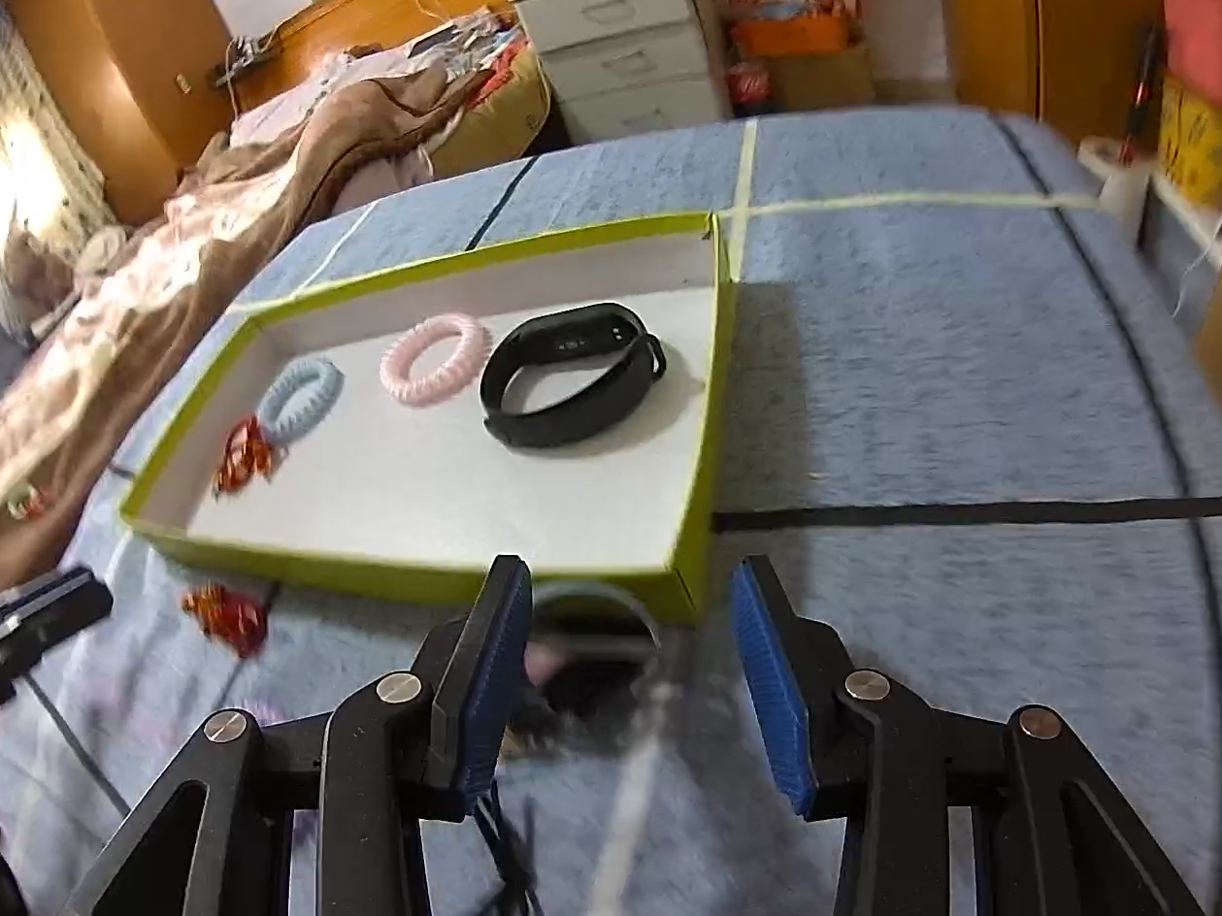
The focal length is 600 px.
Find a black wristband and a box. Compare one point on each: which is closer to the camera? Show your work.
Black wristband: pixel (589, 330), depth ≈ 21.6 cm
Box: pixel (826, 81), depth ≈ 127.2 cm
Compare the depths: 21.6 < 127.2
Closer to the camera: black wristband
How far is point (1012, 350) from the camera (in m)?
0.17
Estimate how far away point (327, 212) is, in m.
0.73
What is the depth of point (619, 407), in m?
0.19
